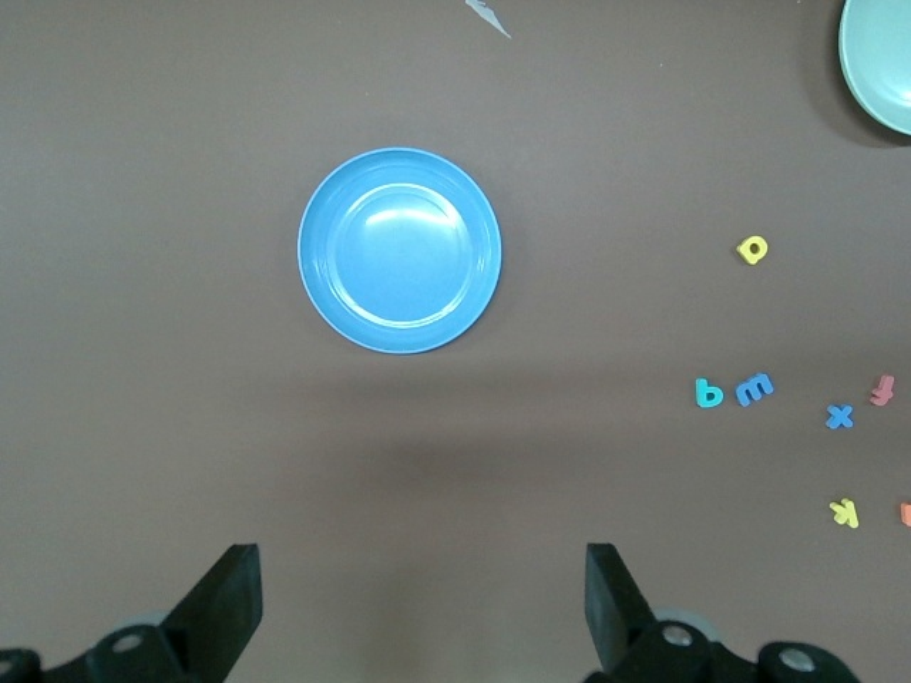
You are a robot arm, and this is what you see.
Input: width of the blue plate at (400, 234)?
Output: 195 mm
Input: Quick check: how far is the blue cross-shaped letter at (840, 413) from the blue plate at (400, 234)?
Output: 502 mm
